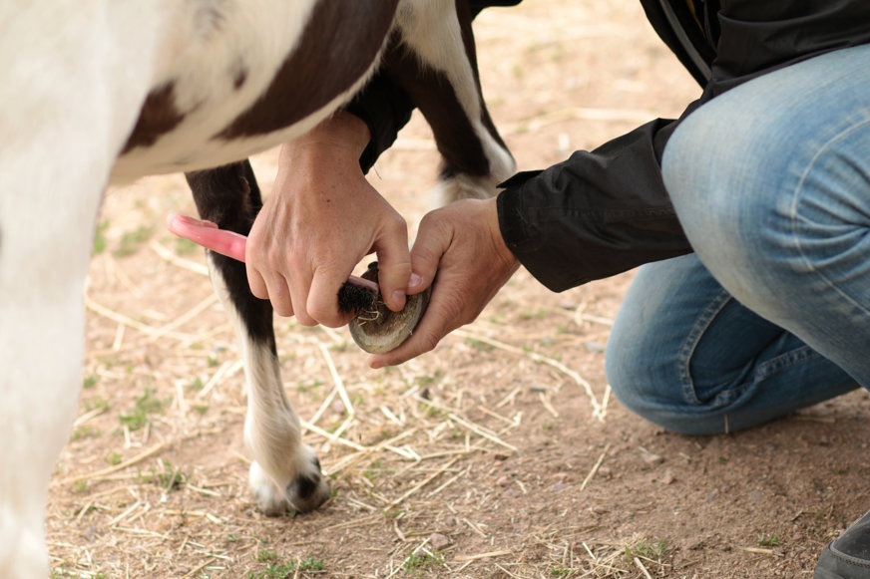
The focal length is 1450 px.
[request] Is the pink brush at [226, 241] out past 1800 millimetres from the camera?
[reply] No.
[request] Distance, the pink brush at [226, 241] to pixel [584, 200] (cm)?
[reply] 24.2 centimetres
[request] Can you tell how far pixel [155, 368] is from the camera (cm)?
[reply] The depth is 134.0 centimetres.
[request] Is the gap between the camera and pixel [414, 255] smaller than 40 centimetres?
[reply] No.
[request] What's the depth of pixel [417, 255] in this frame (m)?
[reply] Roughly 0.939 metres from the viewpoint.
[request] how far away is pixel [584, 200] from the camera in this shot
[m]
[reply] It's about 0.893 metres away.
